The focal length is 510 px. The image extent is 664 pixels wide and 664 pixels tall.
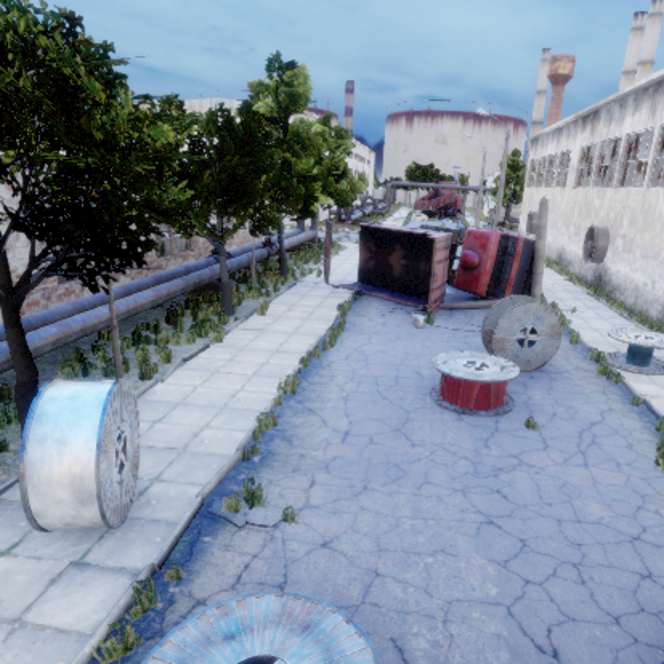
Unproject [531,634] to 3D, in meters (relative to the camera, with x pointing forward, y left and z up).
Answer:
(5.67, -2.35, -3.55)

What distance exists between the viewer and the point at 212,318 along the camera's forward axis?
18846mm

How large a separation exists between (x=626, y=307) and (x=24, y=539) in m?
24.0

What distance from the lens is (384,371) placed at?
14.1 meters

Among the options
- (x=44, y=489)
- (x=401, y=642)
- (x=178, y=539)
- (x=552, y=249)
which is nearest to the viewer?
(x=401, y=642)

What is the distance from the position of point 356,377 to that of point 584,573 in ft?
25.5

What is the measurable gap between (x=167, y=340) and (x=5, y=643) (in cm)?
1066

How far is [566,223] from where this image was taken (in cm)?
3433

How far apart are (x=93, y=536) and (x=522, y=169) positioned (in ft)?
228

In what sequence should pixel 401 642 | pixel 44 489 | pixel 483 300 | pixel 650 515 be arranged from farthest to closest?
pixel 483 300 > pixel 650 515 > pixel 44 489 > pixel 401 642

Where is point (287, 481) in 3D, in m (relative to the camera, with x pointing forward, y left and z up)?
(8.75, 0.72, -2.57)

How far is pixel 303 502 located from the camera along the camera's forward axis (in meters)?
8.17

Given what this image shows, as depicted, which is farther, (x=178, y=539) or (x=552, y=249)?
(x=552, y=249)

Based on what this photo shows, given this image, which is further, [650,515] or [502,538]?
[650,515]

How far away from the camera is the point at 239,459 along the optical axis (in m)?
9.42

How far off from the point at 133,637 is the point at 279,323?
13.5 meters

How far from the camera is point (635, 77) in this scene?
250ft

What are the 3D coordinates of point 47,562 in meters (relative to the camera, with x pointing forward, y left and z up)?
(6.85, 3.62, -2.98)

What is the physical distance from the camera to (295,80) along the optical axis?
23.7m

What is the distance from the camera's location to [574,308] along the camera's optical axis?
2195 centimetres

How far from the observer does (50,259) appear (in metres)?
9.72

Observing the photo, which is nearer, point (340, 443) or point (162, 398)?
point (340, 443)

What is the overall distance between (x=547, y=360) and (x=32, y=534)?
1254 centimetres
